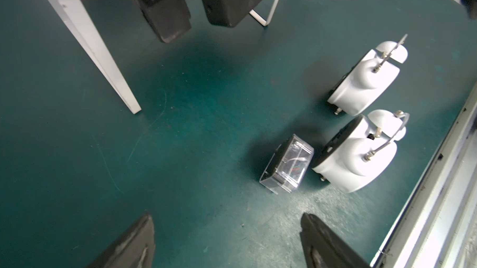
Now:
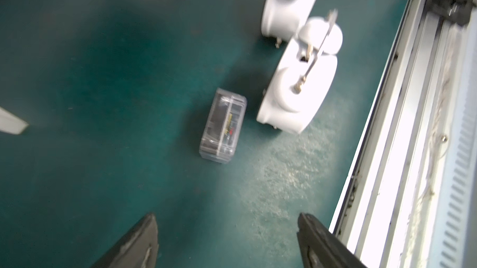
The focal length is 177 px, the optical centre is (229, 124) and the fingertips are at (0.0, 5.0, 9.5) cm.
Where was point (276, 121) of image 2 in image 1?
[332, 176]
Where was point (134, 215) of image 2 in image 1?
[195, 207]
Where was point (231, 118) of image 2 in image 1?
[299, 161]
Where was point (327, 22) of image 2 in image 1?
[397, 118]
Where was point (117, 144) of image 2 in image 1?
[197, 147]
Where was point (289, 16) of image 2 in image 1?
[357, 98]
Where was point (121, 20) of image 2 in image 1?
[221, 56]
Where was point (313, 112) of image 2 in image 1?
[369, 181]
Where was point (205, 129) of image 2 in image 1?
[279, 162]
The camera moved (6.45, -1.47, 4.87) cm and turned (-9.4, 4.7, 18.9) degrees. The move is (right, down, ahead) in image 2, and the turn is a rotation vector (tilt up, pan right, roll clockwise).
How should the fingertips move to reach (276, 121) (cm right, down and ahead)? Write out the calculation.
Match in image 1: (332, 176)
Lens distortion: small
Without the rotation = (332, 176) rotated by (9.4, -4.7, -18.9) degrees = (318, 113)
Shift in x = 318 − 276 = 42 px
Pixels from centre = 318 − 229 = 89 px
Depth = (focal length × move right − pixels from centre × move ahead) ÷ shift = (177 × 6.45 − 89 × 4.87) ÷ 42 = (1141.65 − 433.43) ÷ 42 = 708.22 ÷ 42 = 16.9 cm
Right of the camera = (x − centre x) × depth ÷ focal length = (276 − 229) × 16.9 ÷ 177 = 4.5 cm
Down from the camera = (y − centre y) × depth ÷ focal length = (121 − 124) × 16.9 ÷ 177 = -0.3 cm
From the fingertips = (right, down, depth) − fingertips = (4.5, -0.3, 16.9) − (0.0, 5.0, 9.5) = (4.5, -5.3, 7.4) cm
Is that point where the fingertips would close? no
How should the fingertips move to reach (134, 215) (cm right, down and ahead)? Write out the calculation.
Match in image 1: (195, 207)
Lens distortion: small
Without the rotation = (195, 207) rotated by (9.4, -4.7, -18.9) degrees = (205, 183)
Shift in x = 205 − 134 = 71 px
Pixels from centre = 205 − 229 = -24 px
Depth = (focal length × move right − pixels from centre × move ahead) ÷ shift = (177 × 6.45 − (-24) × 4.87) ÷ 71 = (1141.65 − (-116.88)) ÷ 71 = 1258.53 ÷ 71 = 17.7 cm
Right of the camera ≈ -9.5 cm
Down from the camera ≈ 8.6 cm
From the fingertips = (right, down, depth) − fingertips = (-9.5, 8.6, 17.7) − (0.0, 5.0, 9.5) = (-9.5, 3.6, 8.2) cm
Is that point where the fingertips would close? no
